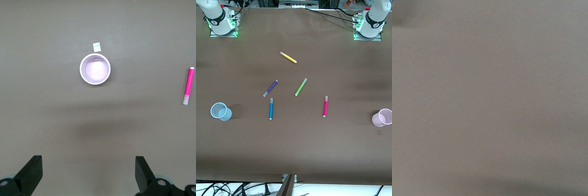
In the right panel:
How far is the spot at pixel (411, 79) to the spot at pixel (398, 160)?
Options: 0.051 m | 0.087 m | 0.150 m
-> 0.150 m
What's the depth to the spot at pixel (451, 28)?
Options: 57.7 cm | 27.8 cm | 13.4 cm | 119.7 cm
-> 57.7 cm
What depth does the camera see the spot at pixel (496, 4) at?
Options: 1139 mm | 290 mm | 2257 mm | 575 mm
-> 575 mm
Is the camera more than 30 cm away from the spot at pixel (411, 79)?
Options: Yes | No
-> Yes
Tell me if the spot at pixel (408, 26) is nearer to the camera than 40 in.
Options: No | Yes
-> Yes
